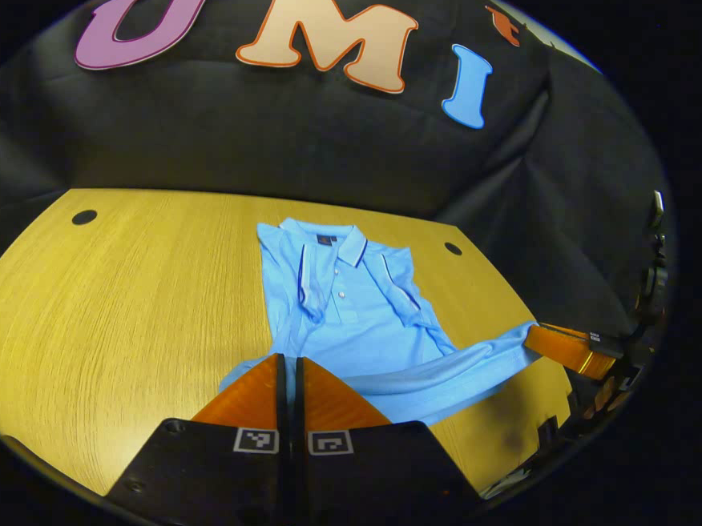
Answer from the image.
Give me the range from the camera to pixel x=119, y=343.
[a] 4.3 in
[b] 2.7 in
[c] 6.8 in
[c] 6.8 in
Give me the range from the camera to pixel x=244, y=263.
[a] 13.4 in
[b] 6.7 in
[a] 13.4 in
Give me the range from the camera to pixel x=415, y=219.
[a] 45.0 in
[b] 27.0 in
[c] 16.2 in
[b] 27.0 in
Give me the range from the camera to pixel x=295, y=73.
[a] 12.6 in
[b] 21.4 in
[a] 12.6 in
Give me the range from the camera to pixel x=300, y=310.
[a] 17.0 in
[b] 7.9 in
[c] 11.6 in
[c] 11.6 in
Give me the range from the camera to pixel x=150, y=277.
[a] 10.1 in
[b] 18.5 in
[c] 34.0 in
[a] 10.1 in
